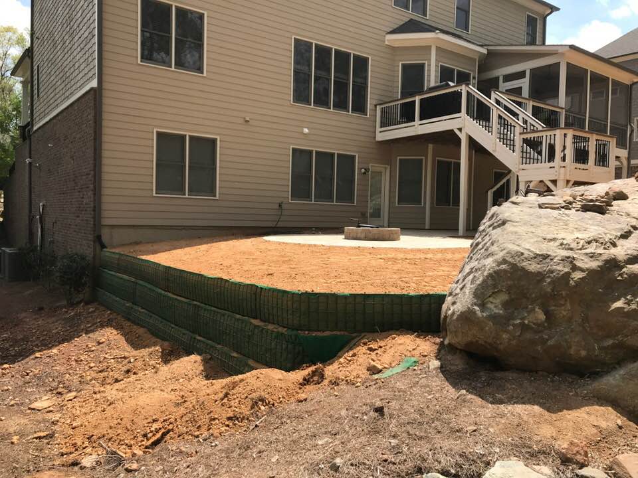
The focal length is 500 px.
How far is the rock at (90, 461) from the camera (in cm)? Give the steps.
Endpoints: (80, 463), (99, 459)
Real span ≈ 15.1 cm
Span in the image = √((99 - 80)² + (463 - 459)²) = 19 px
Distance = focal length · real span / span in the image = 500 · 15.1 / 19 = 397.4 cm
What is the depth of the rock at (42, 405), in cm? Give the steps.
Endpoints: (28, 408), (56, 402)
Real span ≈ 30.7 cm
Span in the image = √((56 - 28)² + (408 - 402)²) = 29 px
Distance = focal length · real span / span in the image = 500 · 30.7 / 29 = 529.3 cm
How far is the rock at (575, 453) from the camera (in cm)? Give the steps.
Endpoints: (558, 453), (588, 453)
Real span ≈ 15.9 cm
Span in the image = 588 - 558 = 30 px
Distance = focal length · real span / span in the image = 500 · 15.9 / 30 = 265.0 cm
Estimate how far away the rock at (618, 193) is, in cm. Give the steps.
Endpoints: (606, 194), (627, 193)
Real span ≈ 18.8 cm
Span in the image = √((627 - 606)² + (194 - 193)²) = 21 px
Distance = focal length · real span / span in the image = 500 · 18.8 / 21 = 447.6 cm
